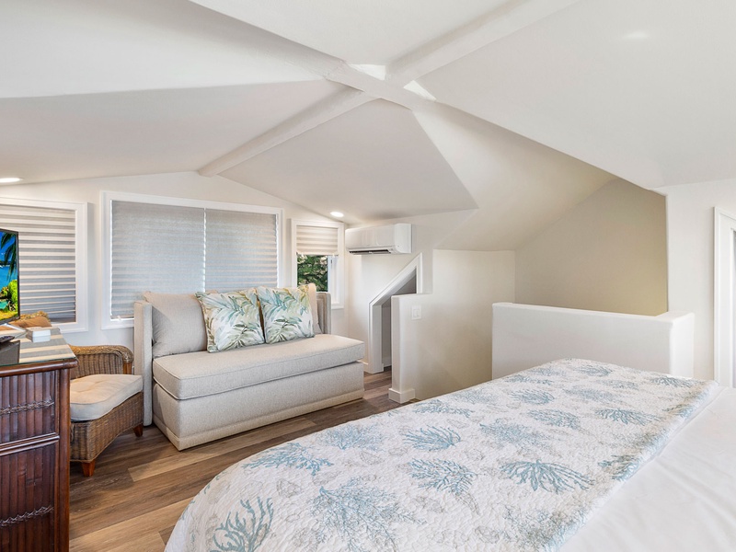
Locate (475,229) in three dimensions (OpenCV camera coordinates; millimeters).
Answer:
(985, -429, 3840)

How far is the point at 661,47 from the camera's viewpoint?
1676 mm

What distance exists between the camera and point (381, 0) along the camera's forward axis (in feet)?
4.76

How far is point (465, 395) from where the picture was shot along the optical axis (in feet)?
5.39

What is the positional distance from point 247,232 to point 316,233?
0.83 meters

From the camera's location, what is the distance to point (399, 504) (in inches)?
35.2

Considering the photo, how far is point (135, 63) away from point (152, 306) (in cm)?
209

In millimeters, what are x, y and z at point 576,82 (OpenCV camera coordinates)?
(974, -907, 1960)

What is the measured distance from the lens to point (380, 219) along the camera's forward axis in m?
4.42

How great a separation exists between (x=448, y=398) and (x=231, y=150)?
102 inches

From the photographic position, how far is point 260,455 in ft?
3.81

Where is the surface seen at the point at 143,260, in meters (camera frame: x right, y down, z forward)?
(-2.00, -0.14, 3.65)

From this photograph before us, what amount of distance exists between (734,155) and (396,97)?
1.88m

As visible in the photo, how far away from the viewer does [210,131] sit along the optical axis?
262 centimetres

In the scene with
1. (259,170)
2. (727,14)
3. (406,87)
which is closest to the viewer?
(727,14)

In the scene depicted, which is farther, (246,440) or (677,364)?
(246,440)

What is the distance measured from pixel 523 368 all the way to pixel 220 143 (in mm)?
2788

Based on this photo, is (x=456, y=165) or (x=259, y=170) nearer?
(x=456, y=165)

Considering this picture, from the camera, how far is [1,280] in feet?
6.28

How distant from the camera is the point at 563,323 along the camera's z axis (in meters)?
2.89

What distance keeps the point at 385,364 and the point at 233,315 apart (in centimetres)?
219

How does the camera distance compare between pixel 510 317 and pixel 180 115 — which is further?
pixel 510 317

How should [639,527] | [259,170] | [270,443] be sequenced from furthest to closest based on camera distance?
1. [259,170]
2. [270,443]
3. [639,527]
